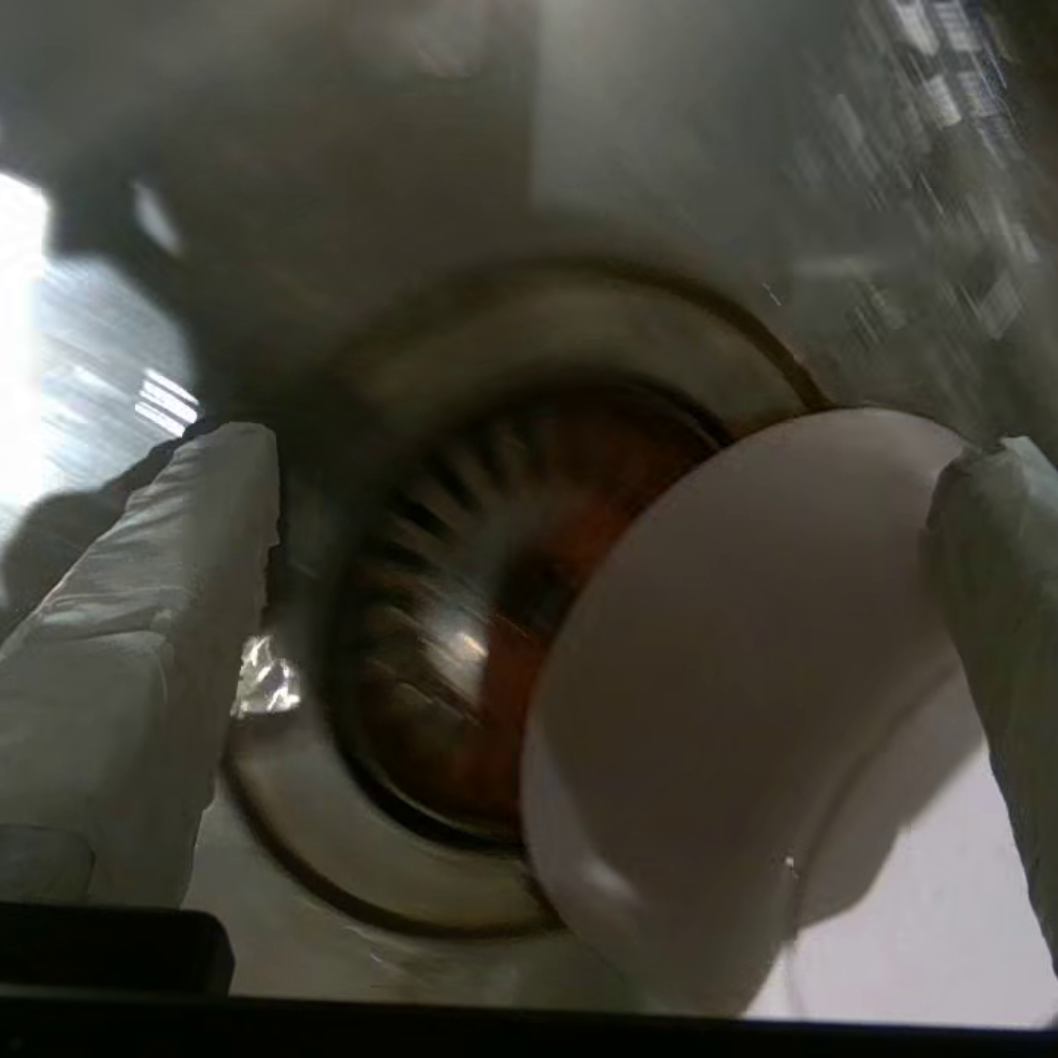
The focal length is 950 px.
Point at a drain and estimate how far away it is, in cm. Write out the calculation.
Location: (520, 497)
Edges: (381, 804), (595, 386)
Apparent size = √((595 − 381)² + (804 − 386)²) = 470 px
Physical size ≈ 7.9 cm
Distance = focal length × physical size ÷ apparent size = 950 × 7.9 ÷ 470 = 16.0 cm
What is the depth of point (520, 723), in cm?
16.7
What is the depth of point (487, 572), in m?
0.159
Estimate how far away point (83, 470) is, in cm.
12.7
